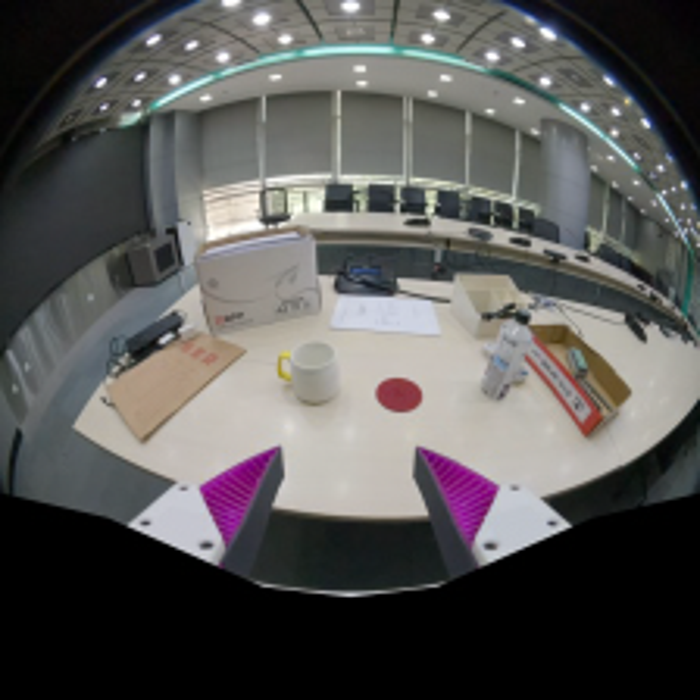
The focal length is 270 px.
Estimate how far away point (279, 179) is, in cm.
425.5
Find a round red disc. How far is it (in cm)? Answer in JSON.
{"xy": [395, 395], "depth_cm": 52.5}
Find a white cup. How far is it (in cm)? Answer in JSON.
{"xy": [314, 376], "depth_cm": 46.5}
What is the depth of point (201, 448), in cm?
40.2
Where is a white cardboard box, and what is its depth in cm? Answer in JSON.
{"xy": [257, 279], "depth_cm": 65.0}
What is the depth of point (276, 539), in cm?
89.4
